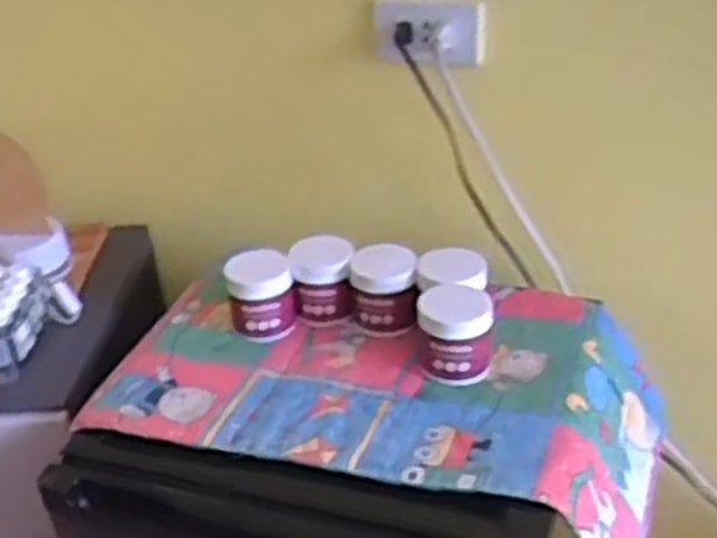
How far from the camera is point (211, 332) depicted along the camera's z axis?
3.436ft

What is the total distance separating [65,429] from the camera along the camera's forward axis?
982 millimetres

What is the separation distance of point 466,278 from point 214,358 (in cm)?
28.5

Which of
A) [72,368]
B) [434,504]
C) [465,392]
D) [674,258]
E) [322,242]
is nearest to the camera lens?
[434,504]

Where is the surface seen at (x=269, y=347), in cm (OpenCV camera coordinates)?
(-9.6, 8.5, 101.6)

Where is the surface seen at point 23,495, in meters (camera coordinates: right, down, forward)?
(-0.366, 0.248, 1.024)

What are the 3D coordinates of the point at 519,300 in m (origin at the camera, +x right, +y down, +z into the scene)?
(0.175, 0.034, 1.049)

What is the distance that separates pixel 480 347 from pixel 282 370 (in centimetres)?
21.2

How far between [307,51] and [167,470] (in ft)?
1.529

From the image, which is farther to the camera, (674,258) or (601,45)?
(674,258)

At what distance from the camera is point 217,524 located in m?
0.817

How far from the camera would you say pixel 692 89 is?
112.0 cm

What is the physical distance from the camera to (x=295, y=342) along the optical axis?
1.019 meters

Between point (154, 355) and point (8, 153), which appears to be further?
point (8, 153)

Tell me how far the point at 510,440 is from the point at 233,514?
0.258 m

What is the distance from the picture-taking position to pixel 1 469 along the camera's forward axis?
1.003 meters

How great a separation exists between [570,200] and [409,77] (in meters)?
0.318

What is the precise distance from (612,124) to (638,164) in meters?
0.109

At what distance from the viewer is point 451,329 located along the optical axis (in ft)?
3.040

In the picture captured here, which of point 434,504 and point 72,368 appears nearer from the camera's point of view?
point 434,504

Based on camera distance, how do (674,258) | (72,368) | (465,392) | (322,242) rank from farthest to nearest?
(674,258) → (72,368) → (322,242) → (465,392)

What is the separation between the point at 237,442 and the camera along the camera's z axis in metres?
0.884

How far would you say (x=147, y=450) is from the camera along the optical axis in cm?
89.9
